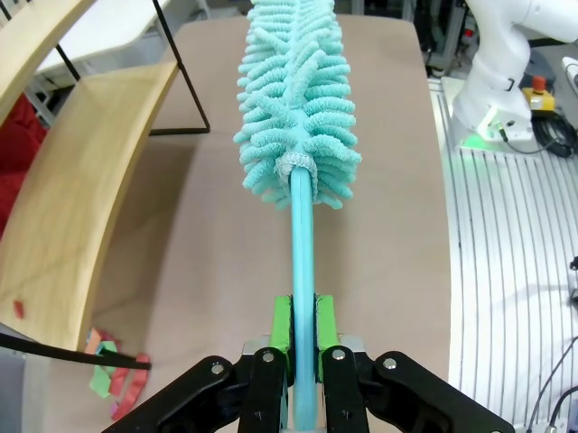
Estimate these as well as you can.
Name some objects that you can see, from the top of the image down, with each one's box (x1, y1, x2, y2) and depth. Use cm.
white table: [37, 0, 157, 73]; 83.7 cm
wooden shelf: [0, 62, 177, 350]; 30.4 cm
red emergency stop button: [532, 76, 546, 94]; 60.0 cm
small red block: [14, 300, 24, 319]; 27.1 cm
red fabric: [112, 354, 150, 421]; 37.7 cm

